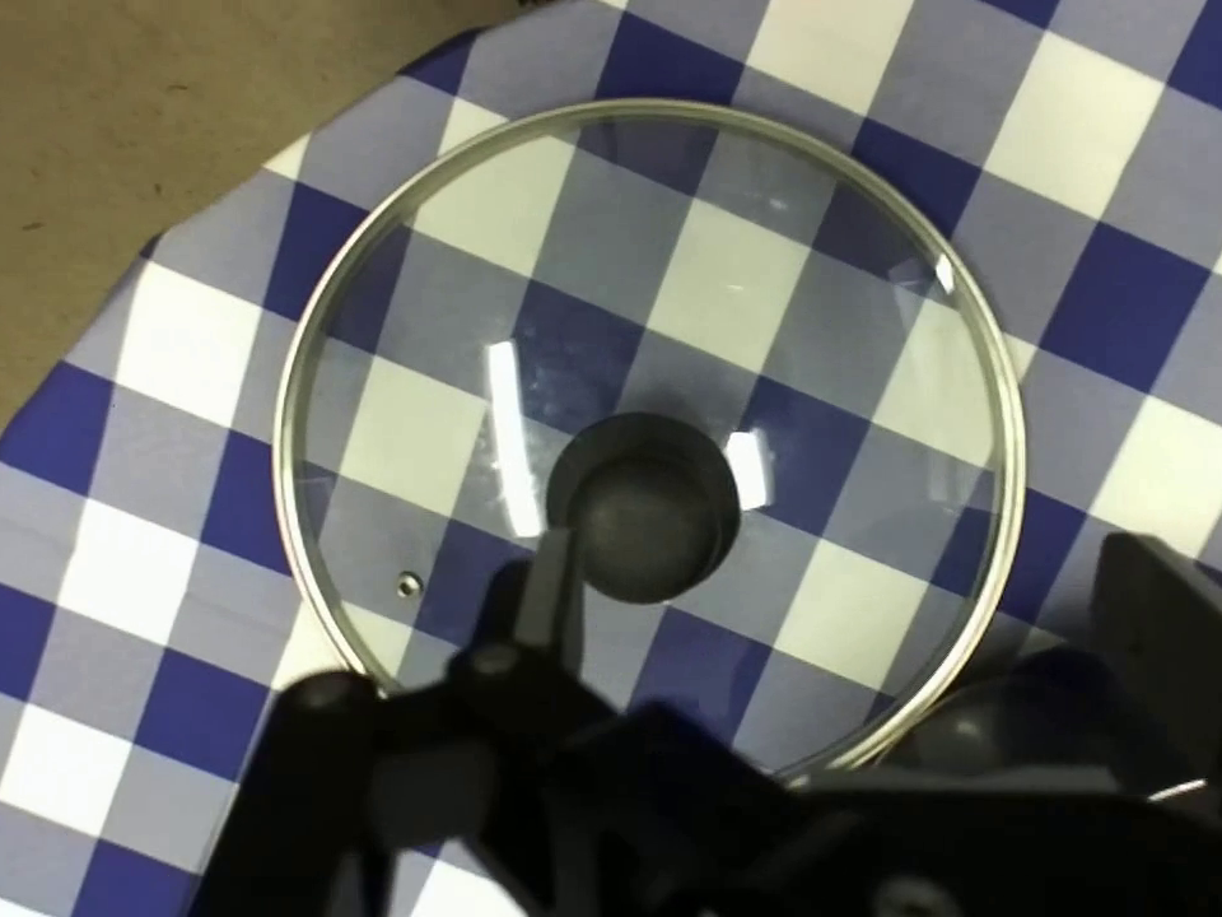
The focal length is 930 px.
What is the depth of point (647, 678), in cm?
33.9
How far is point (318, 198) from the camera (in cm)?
30.8
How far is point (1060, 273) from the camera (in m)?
0.304
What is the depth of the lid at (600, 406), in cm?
31.3
